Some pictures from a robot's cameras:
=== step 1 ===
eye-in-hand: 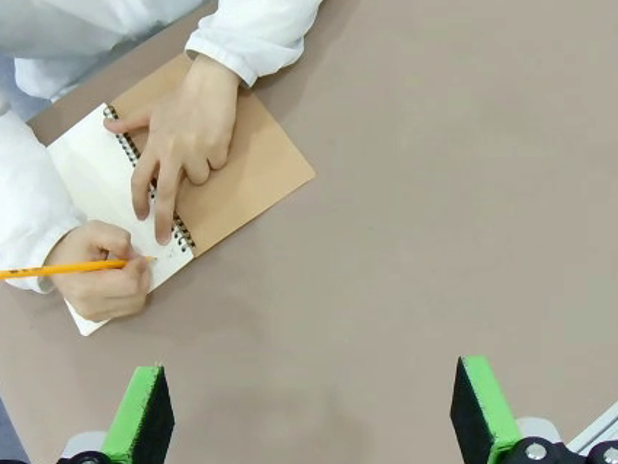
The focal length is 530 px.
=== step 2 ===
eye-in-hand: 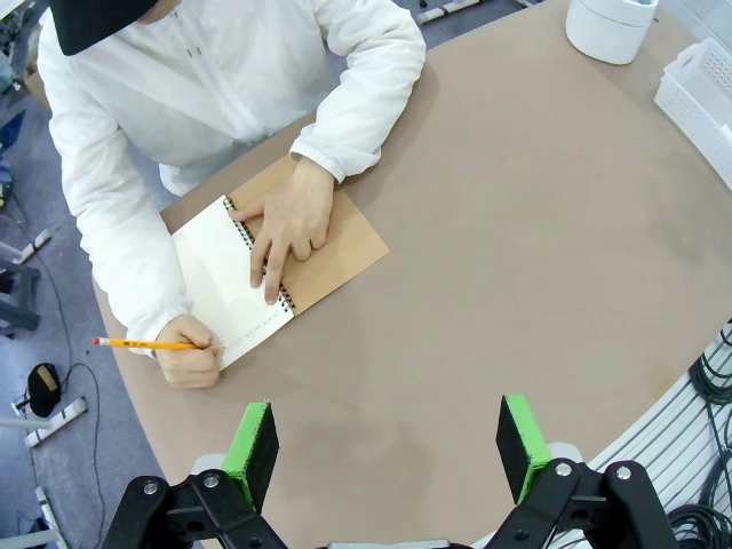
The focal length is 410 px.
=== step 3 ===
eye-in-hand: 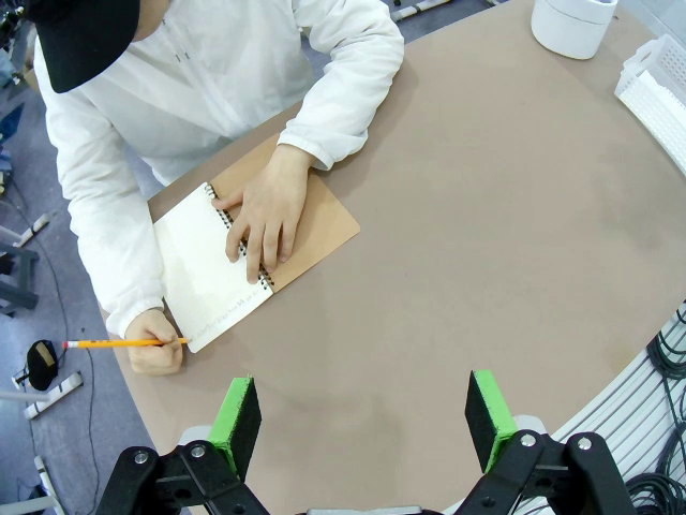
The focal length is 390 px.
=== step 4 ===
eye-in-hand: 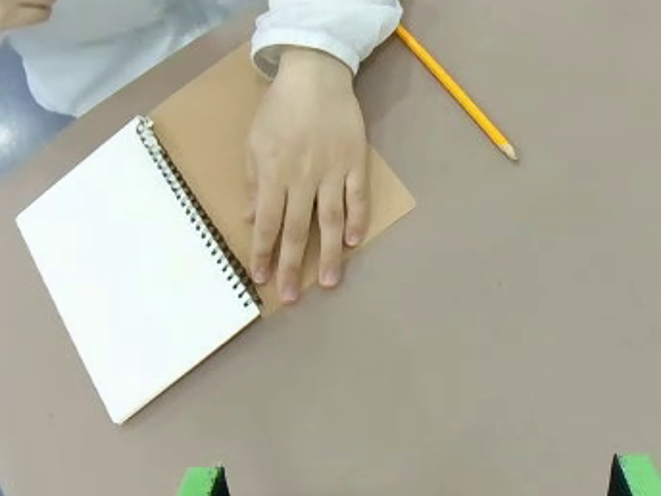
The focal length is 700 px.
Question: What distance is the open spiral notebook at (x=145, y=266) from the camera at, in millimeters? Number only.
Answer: 528

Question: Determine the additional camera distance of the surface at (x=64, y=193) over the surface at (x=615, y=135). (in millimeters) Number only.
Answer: 84

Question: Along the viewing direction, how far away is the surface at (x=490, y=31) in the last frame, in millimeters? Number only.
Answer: 527

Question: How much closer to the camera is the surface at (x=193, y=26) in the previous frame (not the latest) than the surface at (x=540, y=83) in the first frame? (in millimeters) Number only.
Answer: 79

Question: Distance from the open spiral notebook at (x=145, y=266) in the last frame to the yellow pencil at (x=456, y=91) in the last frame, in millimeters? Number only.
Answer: 273

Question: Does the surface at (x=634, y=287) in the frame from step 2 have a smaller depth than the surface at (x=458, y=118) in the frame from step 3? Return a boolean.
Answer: True

